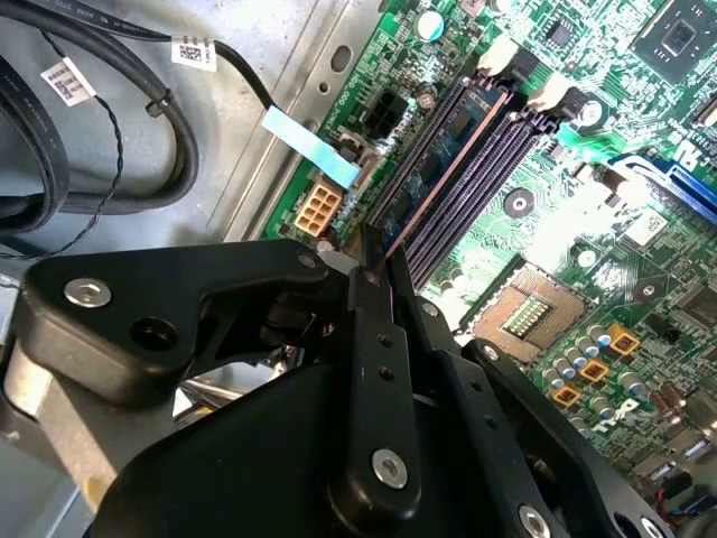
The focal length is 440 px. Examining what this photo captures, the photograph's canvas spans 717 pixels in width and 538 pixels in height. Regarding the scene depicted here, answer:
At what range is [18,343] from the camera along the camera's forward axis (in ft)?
0.22

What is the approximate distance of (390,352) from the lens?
0.09m

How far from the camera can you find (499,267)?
18.5cm

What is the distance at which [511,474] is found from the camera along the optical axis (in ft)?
0.23

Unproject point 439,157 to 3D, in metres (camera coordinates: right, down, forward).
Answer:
(0.030, -0.040, 0.159)

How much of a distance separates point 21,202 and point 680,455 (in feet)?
1.06

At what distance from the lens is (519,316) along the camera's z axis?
19.6 cm

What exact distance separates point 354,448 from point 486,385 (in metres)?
0.04

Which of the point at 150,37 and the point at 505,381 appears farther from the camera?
the point at 150,37

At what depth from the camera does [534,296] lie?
0.19 metres

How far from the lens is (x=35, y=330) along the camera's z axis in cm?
6.4

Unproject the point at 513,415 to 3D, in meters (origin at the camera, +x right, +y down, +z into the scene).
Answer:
(0.036, 0.034, 0.103)

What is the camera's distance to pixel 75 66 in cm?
14.9

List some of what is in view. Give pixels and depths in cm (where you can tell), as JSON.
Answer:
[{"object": "ram", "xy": [439, 168], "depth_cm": 15.9}, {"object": "black cable", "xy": [241, 70]}]

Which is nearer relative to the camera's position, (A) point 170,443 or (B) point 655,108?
(A) point 170,443

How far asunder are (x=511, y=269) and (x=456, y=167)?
52 mm

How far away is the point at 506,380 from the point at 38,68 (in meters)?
0.18

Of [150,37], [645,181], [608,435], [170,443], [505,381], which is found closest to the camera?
[170,443]
